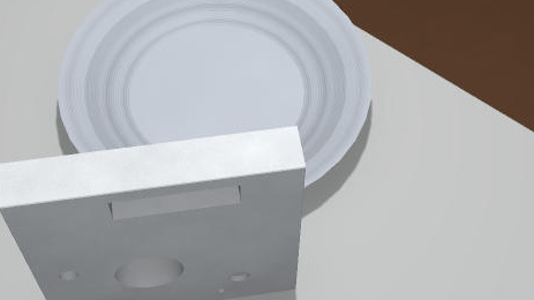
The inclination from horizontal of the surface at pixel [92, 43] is 27 deg.
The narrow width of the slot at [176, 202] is 0.017 m.
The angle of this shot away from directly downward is 33 deg.
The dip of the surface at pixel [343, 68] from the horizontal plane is 27 deg.
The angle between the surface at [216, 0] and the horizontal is 26 deg.
